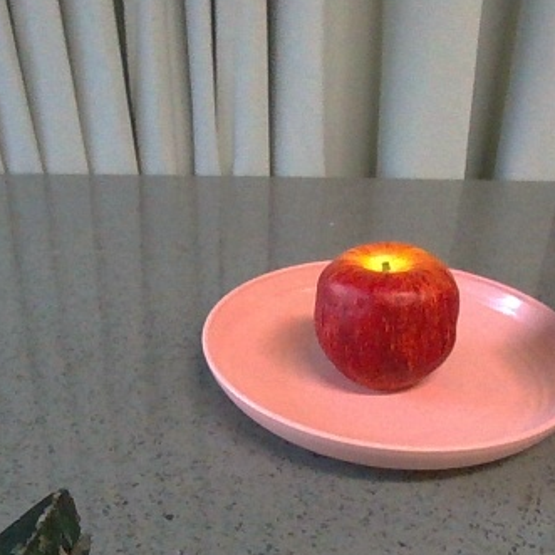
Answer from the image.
Operator: Toward the shallow pink plate @ column 513, row 381: must the apple shift left or right in the frame? Return JSON.
Robot: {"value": "right"}
Operator: Is the apple more than 10 cm wide from edge to edge? Return JSON.
Robot: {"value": false}
Operator: Moving the shallow pink plate @ column 513, row 381 toward the apple: up or down, as seen in the picture? Return JSON.
Robot: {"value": "up"}
